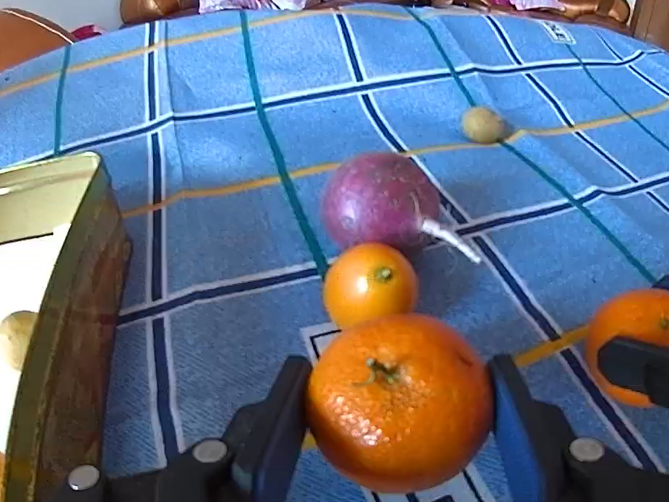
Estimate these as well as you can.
On a mirror-reversed display of this view, which side of the dimpled mandarin seen at (399, 401) would the orange seen at (638, 332) show up on, left or right? left
On a slide of this picture viewed from its reverse side, which way from the dimpled mandarin seen at (399, 401) is the orange seen at (638, 332), left or right? left
Assuming x increases rightward, does the gold tin seen at (71, 310) have a smaller x-coordinate than the image's centre pixel? yes
Would the dimpled mandarin seen at (399, 401) need a longer hook than the orange seen at (638, 332) to pull it in to the camera? no
